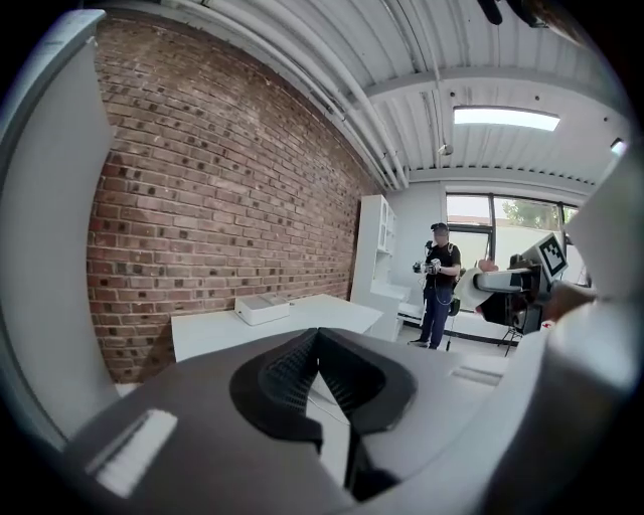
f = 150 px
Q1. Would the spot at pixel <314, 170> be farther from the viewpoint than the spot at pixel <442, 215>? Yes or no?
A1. No.

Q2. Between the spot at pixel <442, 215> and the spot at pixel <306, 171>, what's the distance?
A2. About 2.7 m.

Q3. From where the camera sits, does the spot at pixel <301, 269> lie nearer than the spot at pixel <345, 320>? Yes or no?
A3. No.

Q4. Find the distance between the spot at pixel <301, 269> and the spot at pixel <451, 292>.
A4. About 1.7 m.

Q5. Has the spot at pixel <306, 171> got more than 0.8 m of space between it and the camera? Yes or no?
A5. Yes.

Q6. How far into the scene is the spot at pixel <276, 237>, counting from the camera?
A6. About 1.0 m.

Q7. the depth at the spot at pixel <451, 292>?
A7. About 1.4 m.

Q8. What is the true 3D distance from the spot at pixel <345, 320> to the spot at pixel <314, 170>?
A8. About 1.2 m.

